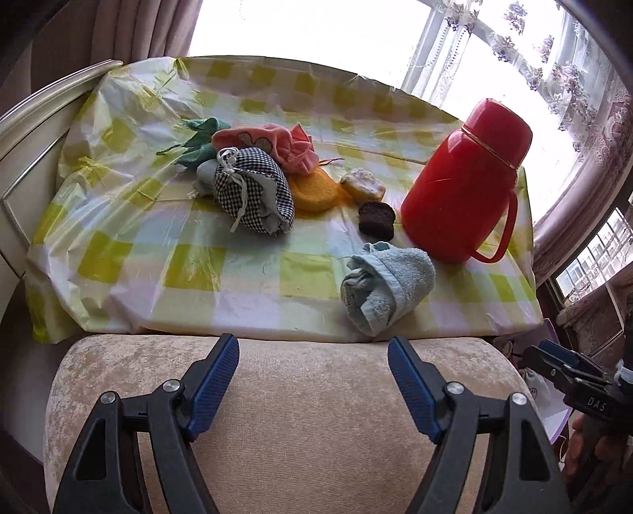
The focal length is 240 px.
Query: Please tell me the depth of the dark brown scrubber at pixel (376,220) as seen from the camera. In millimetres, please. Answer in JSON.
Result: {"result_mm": 289}
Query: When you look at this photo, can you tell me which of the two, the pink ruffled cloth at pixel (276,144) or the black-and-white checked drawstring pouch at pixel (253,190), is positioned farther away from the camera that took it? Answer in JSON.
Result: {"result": "pink ruffled cloth"}
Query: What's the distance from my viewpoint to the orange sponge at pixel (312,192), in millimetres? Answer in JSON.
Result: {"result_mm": 306}
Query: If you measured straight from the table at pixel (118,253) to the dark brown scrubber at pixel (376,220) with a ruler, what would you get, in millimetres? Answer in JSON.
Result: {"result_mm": 305}
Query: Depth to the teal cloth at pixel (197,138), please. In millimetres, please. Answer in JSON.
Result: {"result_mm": 321}
